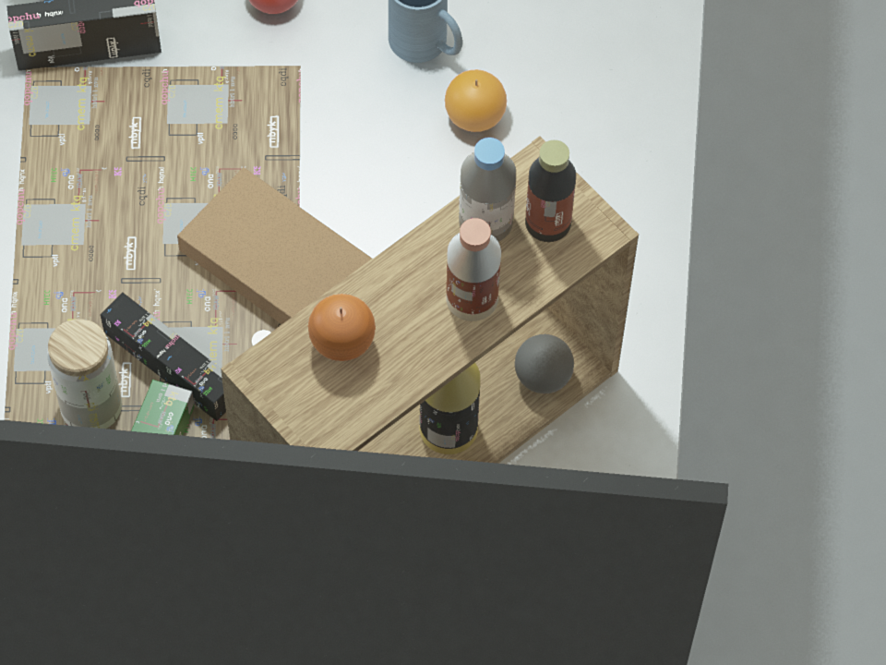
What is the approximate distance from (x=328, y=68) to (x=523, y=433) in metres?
0.539

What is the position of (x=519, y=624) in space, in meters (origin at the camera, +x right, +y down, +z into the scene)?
(0.076, 0.291, 2.773)

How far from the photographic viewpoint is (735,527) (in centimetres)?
375.1

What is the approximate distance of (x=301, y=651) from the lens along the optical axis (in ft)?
9.495

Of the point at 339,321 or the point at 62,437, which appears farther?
the point at 339,321

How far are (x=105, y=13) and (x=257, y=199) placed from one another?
0.293 meters

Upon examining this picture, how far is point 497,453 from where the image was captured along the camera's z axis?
3089 millimetres

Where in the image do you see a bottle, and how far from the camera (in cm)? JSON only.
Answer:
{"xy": [472, 272], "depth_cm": 273.6}

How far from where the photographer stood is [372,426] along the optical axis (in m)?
2.767

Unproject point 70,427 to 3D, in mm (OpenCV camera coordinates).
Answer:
(-335, 85, 2500)

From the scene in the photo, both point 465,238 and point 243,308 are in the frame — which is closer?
point 465,238

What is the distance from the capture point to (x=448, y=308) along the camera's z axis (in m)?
2.830

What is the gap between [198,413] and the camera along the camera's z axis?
3.119 metres

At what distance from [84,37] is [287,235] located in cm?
35.7

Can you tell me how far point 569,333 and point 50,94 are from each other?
69.2cm

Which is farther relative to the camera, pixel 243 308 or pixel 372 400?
pixel 243 308

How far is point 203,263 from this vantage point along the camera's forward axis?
3195 millimetres

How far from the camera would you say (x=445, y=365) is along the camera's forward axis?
2.800 meters
